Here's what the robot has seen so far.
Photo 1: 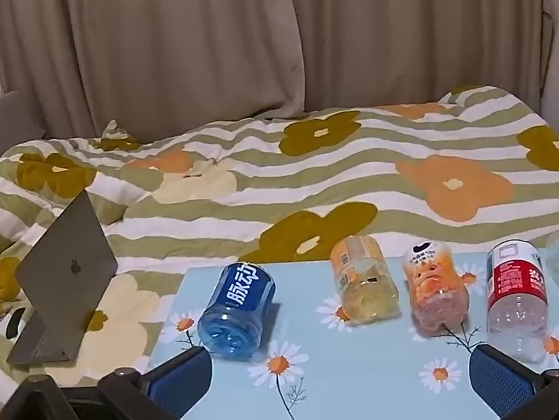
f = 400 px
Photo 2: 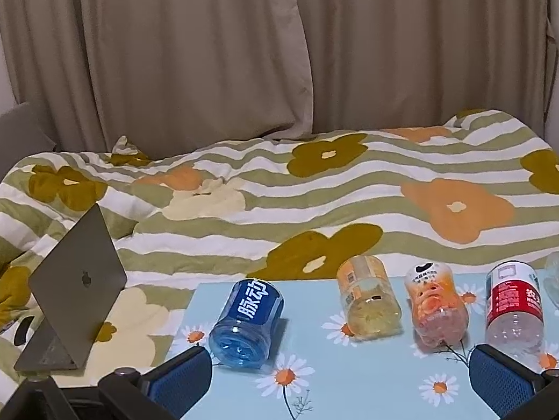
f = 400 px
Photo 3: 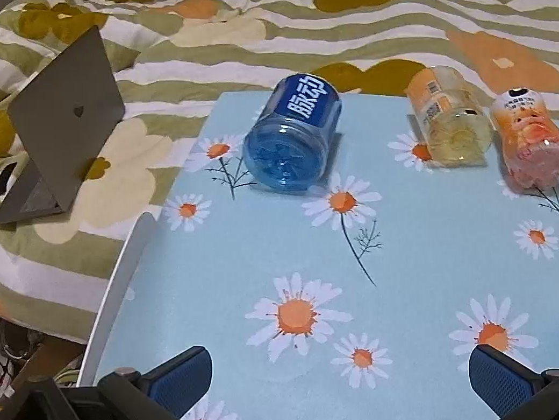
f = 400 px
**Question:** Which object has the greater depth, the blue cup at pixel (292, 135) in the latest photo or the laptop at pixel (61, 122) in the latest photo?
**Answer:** The laptop

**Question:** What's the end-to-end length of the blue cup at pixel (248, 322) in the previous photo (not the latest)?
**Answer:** 10.3 centimetres

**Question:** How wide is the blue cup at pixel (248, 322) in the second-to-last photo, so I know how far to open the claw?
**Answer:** 6.1 centimetres

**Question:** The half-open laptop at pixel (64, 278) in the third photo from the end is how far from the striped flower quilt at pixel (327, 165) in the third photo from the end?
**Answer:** 70.9 centimetres

